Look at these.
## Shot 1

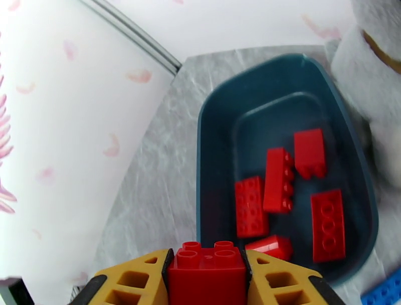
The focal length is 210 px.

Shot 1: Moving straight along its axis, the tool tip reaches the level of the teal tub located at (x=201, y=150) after 15.9 cm.
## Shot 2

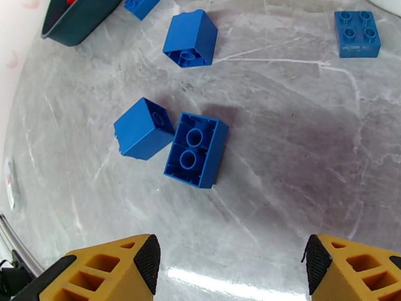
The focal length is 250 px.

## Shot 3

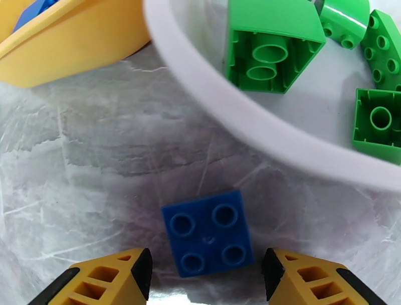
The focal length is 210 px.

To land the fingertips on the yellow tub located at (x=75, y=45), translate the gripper 6.0 cm to the left, 9.6 cm up and 2.7 cm forward.
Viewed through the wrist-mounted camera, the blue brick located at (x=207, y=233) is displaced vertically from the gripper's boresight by 2.4 cm up.
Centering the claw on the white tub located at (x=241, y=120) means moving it 0.4 cm to the right and 7.4 cm up.
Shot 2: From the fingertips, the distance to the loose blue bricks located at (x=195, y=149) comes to 9.2 cm.
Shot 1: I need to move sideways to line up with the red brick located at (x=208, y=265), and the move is 0.1 cm to the left.
